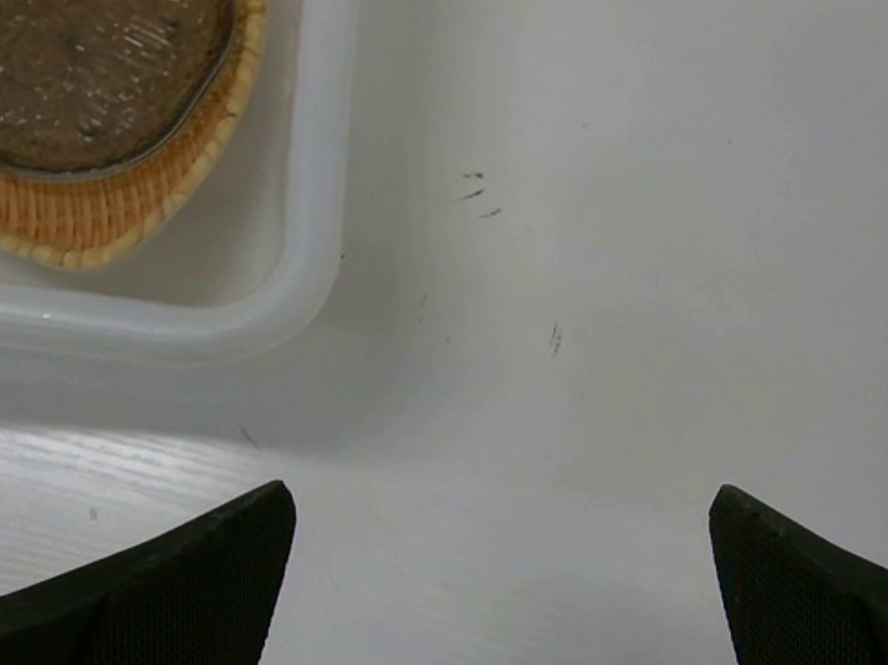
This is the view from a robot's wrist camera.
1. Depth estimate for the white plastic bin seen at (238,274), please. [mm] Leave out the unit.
341
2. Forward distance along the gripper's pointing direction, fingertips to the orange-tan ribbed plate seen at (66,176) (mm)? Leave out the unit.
184
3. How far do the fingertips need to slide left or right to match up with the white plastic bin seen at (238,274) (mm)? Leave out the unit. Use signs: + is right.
-134
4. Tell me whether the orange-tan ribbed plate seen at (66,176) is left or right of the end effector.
left
